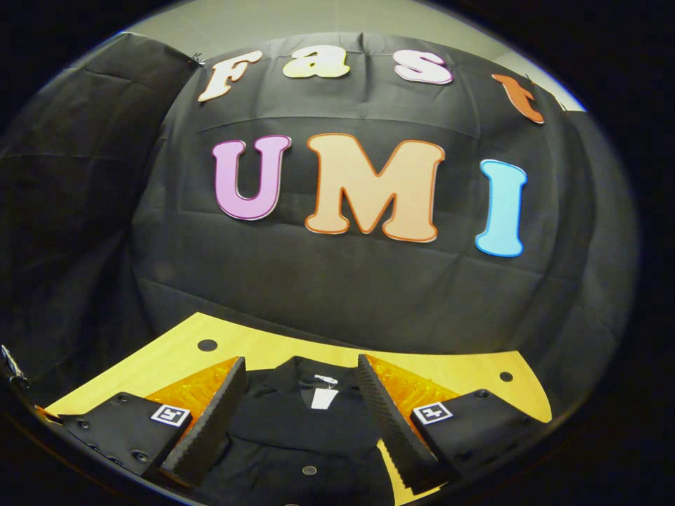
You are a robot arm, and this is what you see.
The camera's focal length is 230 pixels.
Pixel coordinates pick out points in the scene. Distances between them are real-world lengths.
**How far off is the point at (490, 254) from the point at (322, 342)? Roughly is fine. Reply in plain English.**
The straight-line distance between the point at (322, 342) and the point at (490, 254) is 57 cm.

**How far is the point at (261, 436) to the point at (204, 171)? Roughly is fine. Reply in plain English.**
The distance of the point at (261, 436) from the point at (204, 171) is about 83 cm.

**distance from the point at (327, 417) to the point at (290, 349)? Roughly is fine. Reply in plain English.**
Straight-line distance, the point at (327, 417) to the point at (290, 349): 26 cm.

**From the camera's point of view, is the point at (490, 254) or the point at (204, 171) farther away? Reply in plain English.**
In this photo, of the point at (204, 171) and the point at (490, 254), the more distant one is the point at (204, 171).

